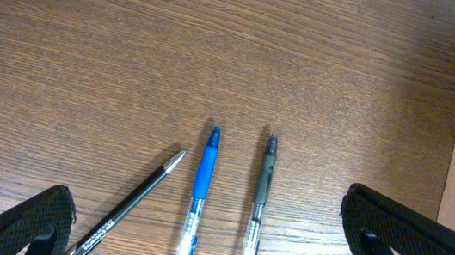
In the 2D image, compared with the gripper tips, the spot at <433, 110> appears higher.
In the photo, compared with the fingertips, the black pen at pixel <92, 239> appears lower.
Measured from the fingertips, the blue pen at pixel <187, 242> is 146 mm away.
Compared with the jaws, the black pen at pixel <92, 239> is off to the left.
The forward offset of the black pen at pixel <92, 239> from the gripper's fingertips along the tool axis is 69 mm.
